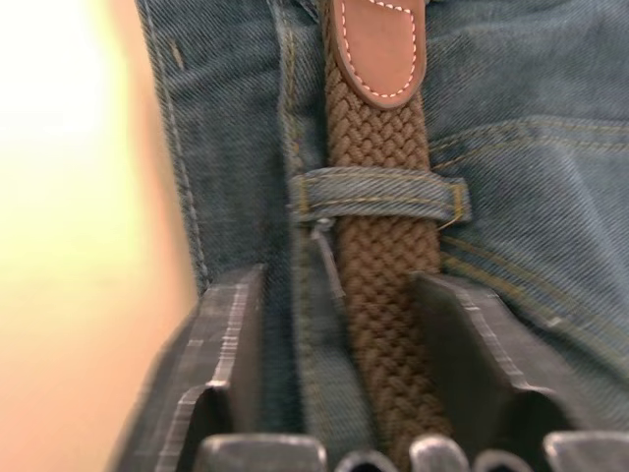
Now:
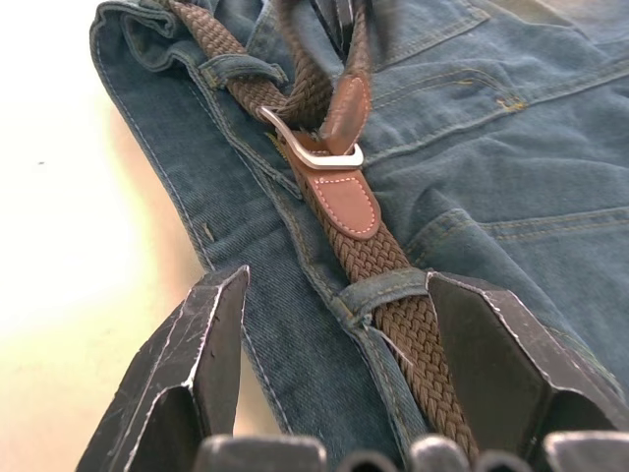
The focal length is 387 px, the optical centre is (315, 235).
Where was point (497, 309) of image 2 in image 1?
on the gripper
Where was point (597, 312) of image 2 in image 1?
out of view
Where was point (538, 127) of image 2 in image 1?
out of view
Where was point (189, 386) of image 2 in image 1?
on the gripper
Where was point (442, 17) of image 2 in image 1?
out of view
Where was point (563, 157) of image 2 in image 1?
out of view
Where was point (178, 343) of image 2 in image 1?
on the gripper
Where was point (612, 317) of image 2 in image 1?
out of view
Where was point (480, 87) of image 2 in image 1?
out of view
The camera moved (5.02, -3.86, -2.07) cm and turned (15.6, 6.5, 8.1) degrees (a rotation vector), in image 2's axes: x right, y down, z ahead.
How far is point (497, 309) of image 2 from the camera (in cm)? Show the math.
Same point in image 1: it moves with the camera, so can't triangulate
Estimated depth ≈ 7.3 cm
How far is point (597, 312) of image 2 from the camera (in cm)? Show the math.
Same point in image 1: out of view, so can't triangulate
Estimated depth ≈ 16.8 cm
